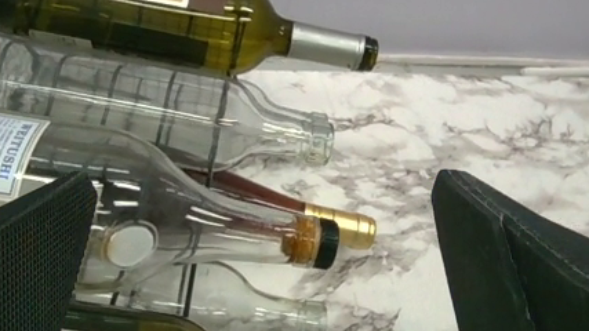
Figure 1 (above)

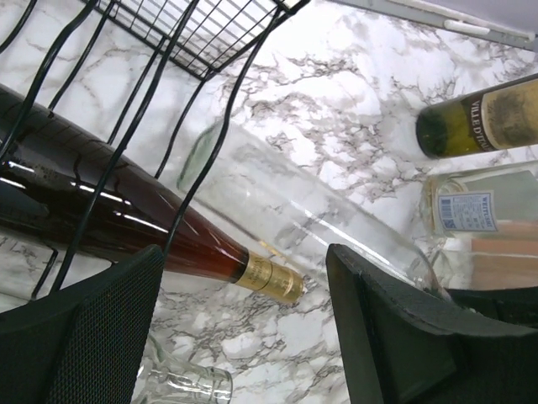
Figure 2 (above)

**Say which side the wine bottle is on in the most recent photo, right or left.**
right

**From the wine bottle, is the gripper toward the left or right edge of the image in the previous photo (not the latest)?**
right

